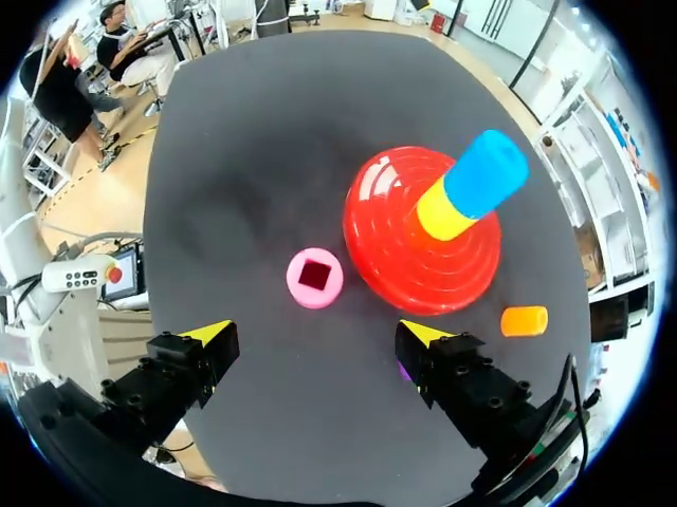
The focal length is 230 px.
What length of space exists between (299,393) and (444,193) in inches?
7.77

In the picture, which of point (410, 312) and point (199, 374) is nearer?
point (199, 374)

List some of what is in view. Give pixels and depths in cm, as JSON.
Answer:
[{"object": "pink cylinder", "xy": [315, 277], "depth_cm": 13.6}]

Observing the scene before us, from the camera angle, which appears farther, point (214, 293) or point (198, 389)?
point (214, 293)

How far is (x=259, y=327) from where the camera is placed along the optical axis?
0.175 metres

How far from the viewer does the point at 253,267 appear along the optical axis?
18.9 cm

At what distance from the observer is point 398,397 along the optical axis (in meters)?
0.161

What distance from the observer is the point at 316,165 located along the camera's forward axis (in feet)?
0.723

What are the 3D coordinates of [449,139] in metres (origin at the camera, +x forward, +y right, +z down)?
(0.244, 0.167, -0.145)

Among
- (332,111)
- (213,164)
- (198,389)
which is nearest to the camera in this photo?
(198,389)

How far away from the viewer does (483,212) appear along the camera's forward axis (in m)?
0.125

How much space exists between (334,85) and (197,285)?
31.5 cm

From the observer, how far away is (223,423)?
0.146 m

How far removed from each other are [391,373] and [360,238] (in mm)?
123

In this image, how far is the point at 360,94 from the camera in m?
0.259

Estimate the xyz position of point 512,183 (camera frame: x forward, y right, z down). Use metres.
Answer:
(0.092, 0.109, -0.037)

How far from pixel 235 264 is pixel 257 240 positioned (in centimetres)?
3.0

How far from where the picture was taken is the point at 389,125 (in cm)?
24.3
